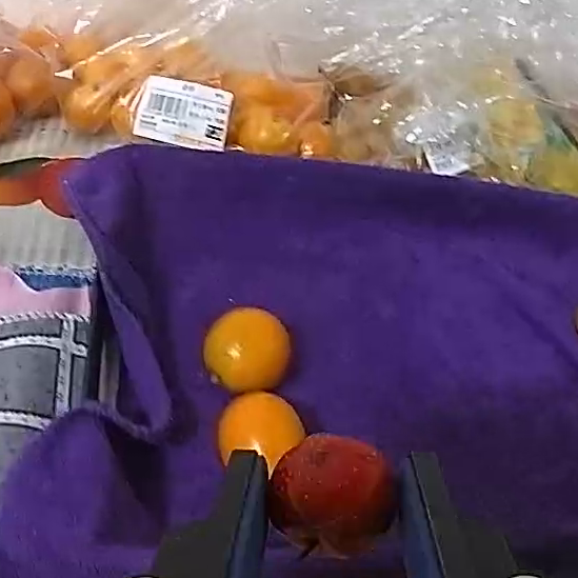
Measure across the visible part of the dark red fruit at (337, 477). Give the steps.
Real size ≈ 2.0 cm
Endpoints: (315, 538), (352, 437)
Size in the image = sqrt((352 - 315)^2 + (538 - 437)^2) = 108 px
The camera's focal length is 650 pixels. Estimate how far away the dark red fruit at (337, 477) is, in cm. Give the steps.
Distance from the camera = focal length * real size / size in the image = 650 * 2.0 / 108 = 12.0 cm
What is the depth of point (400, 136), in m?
0.369
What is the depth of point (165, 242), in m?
0.301
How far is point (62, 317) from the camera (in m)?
0.265
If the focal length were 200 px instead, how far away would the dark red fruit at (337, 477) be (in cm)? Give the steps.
Distance from the camera = focal length * real size / size in the image = 200 * 2.0 / 108 = 3.7 cm
